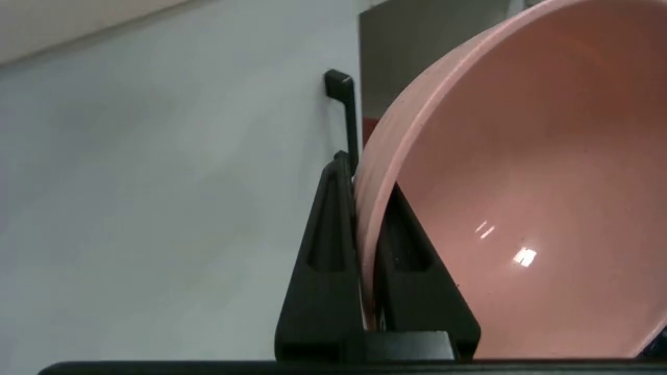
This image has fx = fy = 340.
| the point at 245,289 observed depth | 282 mm. |
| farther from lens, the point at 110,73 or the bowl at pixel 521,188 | The bowl at pixel 521,188. |
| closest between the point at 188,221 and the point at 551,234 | The point at 551,234. |
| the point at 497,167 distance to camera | 165 mm. |
